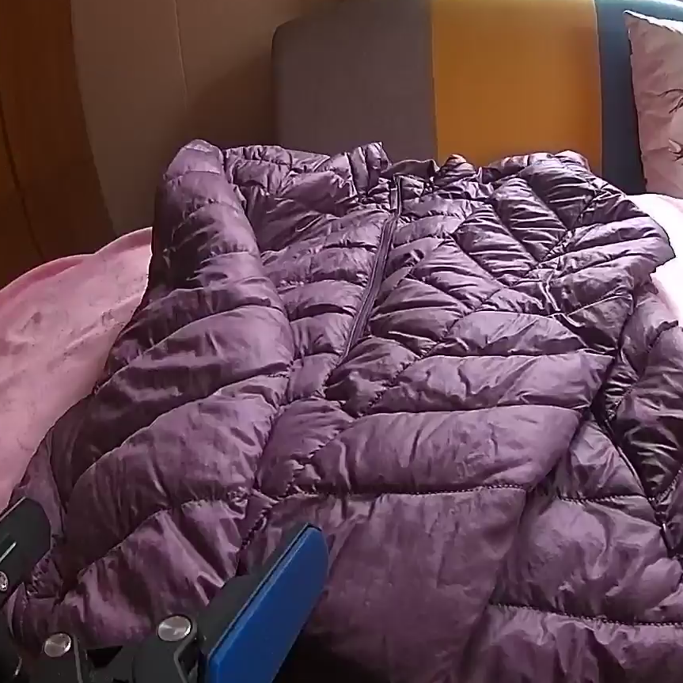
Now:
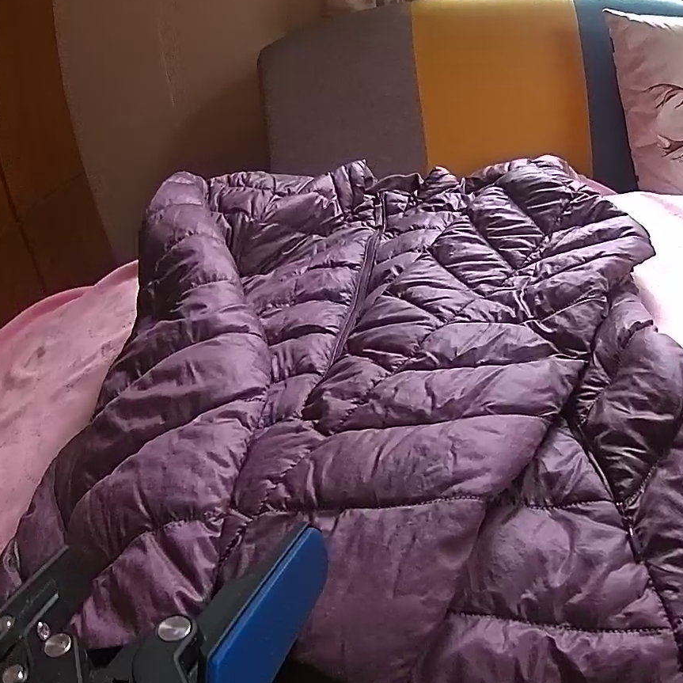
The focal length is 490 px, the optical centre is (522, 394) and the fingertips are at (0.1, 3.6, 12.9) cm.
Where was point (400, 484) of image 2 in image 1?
[440, 470]
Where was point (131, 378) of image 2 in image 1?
[143, 347]
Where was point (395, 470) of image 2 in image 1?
[435, 456]
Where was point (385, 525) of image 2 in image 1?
[425, 511]
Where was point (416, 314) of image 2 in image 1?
[443, 299]
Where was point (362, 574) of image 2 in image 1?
[403, 562]
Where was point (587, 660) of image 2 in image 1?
[626, 652]
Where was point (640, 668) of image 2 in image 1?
[677, 661]
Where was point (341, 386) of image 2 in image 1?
[369, 367]
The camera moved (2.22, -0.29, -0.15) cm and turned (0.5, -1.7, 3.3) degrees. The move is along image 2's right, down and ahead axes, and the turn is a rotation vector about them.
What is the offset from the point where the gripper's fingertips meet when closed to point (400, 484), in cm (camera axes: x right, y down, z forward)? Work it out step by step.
In image 1: (440, 470)
Lens distortion: small
With the camera's turn undone = (440, 470) rotated by (-0.5, 1.7, -3.3) degrees = (459, 478)
Disparity in x = 459 - 400 = 59 px
Pixels from centre = 459 - 522 = -63 px
Depth = (focal length × move right - pixels from centre × move ahead) / disparity = (490 × 2.22 - (-63) × (-0.15)) / 59 = (1087.8 - 9.45) / 59 = 1078.35 / 59 = 18.3 cm
Right of the camera ≈ -4.7 cm
Down from the camera ≈ 3.5 cm
Offset = (right, down, depth) - fingertips = (-4.7, 3.5, 18.3) - (0.1, 3.6, 12.9) = (-4.8, -0.1, 5.4) cm
Between the fingers? no
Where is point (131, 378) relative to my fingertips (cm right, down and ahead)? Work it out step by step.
In image 1: (143, 347)
Lens distortion: too large to triangulate
Estimated depth ≈ 20.8 cm
Right of the camera ≈ -21.8 cm
Down from the camera ≈ -0.9 cm
Offset = (right, down, depth) - fingertips = (-21.8, -0.9, 20.8) - (0.1, 3.6, 12.9) = (-21.9, -4.5, 7.9) cm
Between the fingers? no
